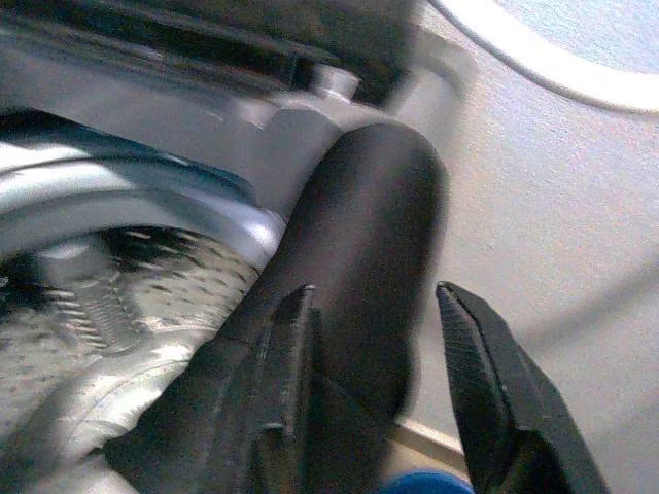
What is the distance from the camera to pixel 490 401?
7.1 centimetres

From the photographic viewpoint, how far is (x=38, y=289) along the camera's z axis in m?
0.472

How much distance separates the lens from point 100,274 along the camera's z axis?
1.625 feet

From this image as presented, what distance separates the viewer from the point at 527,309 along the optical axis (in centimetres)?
46.2

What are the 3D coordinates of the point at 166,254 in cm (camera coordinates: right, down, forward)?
(-19.7, 1.5, 49.9)

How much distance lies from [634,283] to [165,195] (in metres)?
0.459

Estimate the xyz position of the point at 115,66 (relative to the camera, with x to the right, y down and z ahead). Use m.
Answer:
(-0.145, -0.119, 0.280)

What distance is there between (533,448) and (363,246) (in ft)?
0.305

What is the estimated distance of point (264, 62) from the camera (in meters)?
0.236

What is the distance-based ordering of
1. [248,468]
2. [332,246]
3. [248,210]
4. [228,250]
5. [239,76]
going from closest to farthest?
[248,468] → [332,246] → [239,76] → [248,210] → [228,250]

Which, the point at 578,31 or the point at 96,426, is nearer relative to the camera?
the point at 578,31

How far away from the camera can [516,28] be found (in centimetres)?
18.4

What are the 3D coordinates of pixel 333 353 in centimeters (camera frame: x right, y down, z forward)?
(0.1, 2.7, 10.3)

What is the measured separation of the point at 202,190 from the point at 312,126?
20.6cm

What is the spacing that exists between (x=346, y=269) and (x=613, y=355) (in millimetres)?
445

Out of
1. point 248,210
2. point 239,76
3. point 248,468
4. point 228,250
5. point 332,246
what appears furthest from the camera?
point 228,250

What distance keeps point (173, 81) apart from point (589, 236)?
372 mm

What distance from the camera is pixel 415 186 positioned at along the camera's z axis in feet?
0.590

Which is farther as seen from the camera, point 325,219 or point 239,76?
point 239,76

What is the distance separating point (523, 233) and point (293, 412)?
39.6cm

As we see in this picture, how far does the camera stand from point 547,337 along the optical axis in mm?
474

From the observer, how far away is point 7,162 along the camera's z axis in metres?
0.375

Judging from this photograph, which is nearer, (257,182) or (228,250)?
(257,182)
